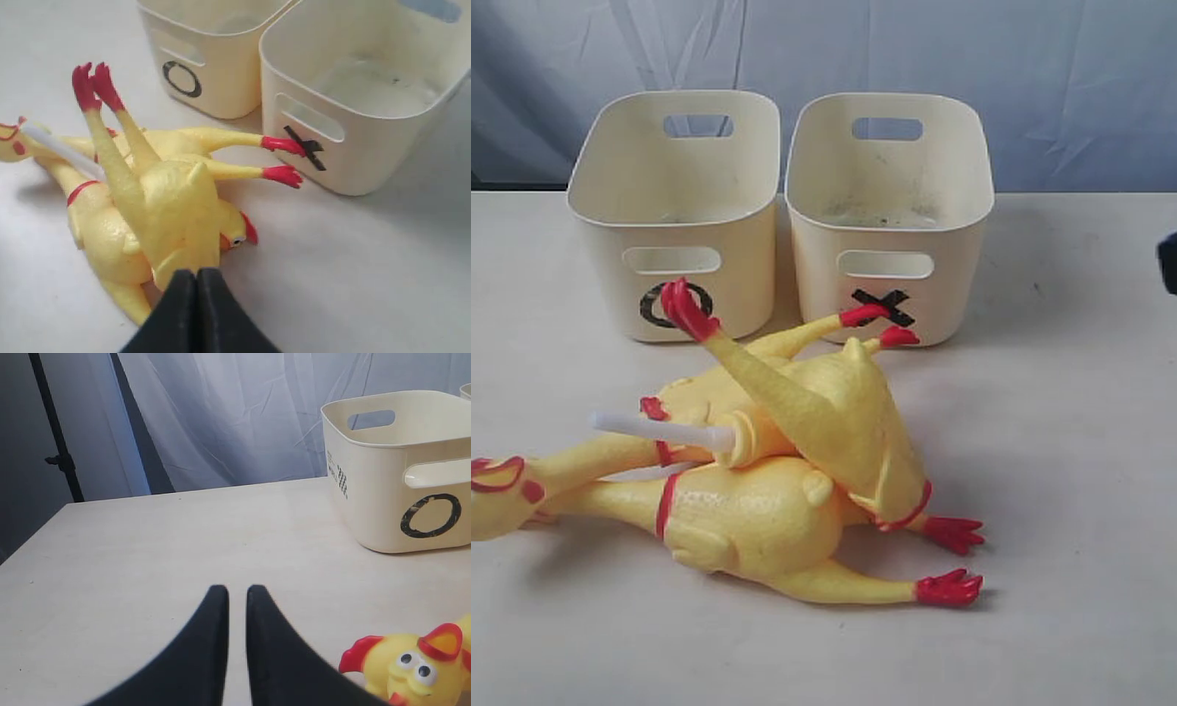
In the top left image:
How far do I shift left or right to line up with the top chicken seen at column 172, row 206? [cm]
1.6 centimeters left
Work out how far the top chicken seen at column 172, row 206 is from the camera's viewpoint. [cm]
33.8 centimeters
